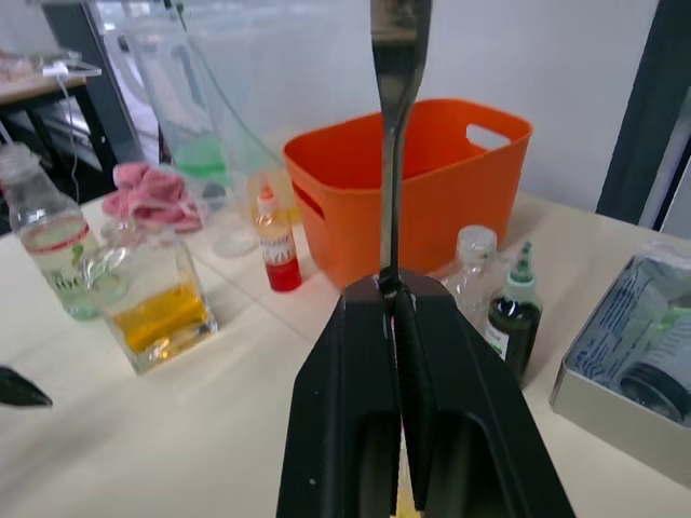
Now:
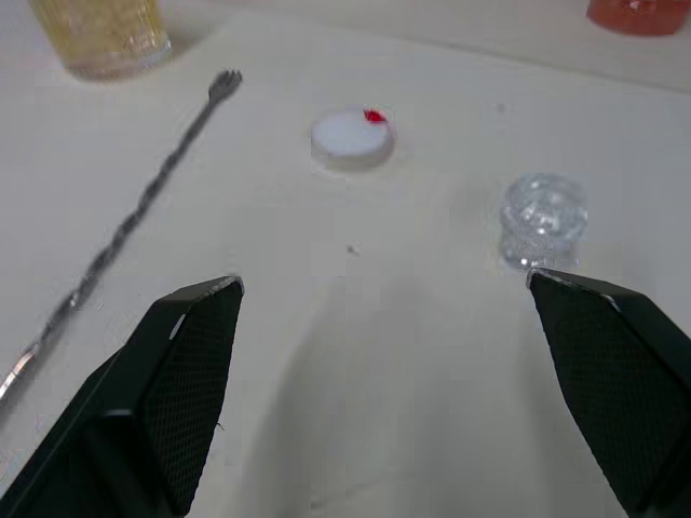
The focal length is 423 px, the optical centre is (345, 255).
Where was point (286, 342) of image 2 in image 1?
out of view
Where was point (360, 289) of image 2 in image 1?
out of view
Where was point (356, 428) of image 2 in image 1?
out of view
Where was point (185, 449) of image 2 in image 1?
on the gripper
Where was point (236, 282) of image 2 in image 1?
on the gripper
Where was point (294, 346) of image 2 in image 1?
out of view
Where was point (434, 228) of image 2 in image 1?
out of view
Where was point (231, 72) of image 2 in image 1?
out of view
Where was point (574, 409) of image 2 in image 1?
on the gripper
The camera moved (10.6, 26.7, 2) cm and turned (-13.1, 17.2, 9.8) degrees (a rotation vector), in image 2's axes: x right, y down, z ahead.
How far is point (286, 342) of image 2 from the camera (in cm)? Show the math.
Same point in image 1: out of view, so can't triangulate
Estimated depth ~ 15.1 cm
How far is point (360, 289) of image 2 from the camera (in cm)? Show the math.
Same point in image 1: out of view, so can't triangulate
Estimated depth ~ 16.6 cm
